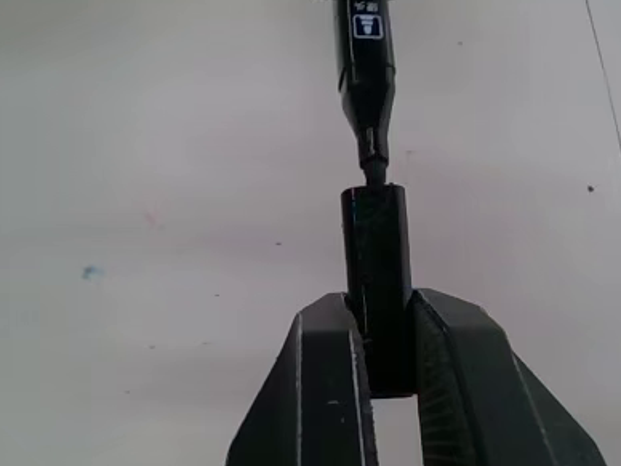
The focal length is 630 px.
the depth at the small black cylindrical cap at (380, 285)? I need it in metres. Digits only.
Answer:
0.101
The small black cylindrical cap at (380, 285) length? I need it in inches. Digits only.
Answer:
1.3
